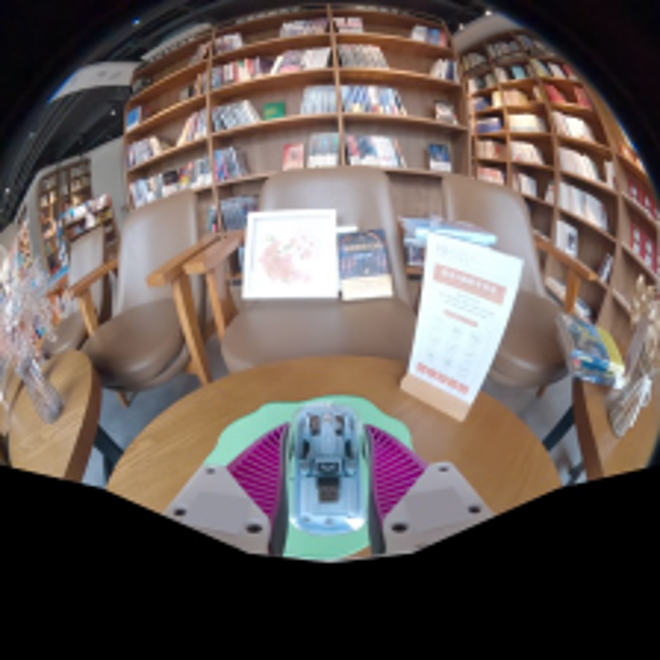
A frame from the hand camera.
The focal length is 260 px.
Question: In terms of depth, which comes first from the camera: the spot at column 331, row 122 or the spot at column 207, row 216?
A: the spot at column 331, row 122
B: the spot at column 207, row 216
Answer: A

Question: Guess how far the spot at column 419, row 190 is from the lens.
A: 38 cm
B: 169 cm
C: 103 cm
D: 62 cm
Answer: B

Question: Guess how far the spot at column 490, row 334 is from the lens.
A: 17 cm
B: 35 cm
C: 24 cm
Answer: C

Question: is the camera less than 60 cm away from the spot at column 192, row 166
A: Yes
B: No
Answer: B

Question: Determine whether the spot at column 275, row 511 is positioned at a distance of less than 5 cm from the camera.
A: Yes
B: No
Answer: B

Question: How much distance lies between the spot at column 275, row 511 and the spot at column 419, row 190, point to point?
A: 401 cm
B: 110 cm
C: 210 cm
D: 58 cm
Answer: C

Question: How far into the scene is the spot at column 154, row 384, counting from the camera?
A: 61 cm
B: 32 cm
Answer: A

